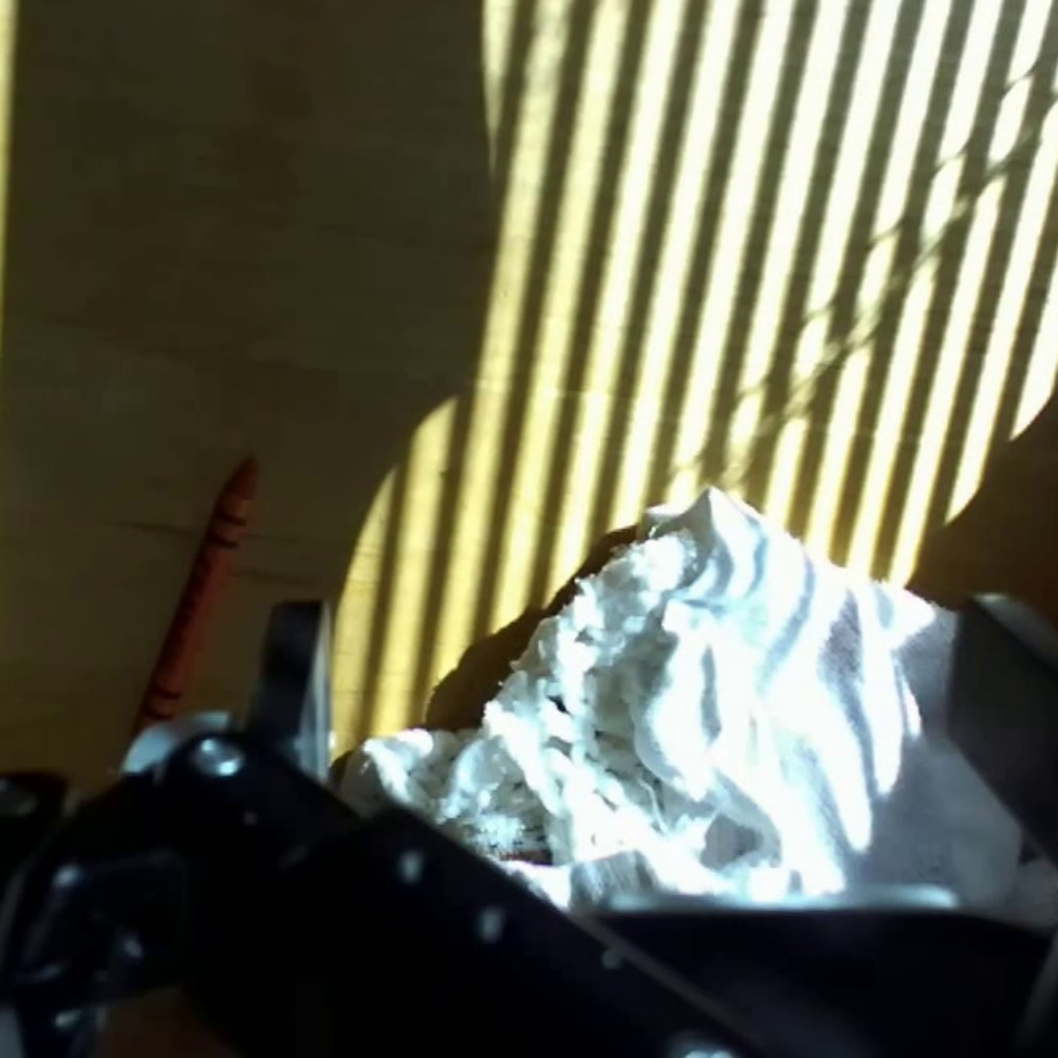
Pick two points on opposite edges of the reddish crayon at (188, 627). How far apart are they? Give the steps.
True span: about 7.8 cm
Opposite edges: (153, 723), (251, 458)
Apparent span = sqrt((251 - 153)^2 + (723 - 458)^2) = 283 px
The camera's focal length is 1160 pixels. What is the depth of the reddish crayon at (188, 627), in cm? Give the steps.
Depth = focal length * true span / apparent span = 1160 * 7.8 / 283 = 32.0 cm
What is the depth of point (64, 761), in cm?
32.5
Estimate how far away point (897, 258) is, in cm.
33.1
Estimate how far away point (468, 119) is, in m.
0.30
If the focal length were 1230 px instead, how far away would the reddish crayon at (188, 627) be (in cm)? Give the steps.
Depth = focal length * true span / apparent span = 1230 * 7.8 / 283 = 33.9 cm
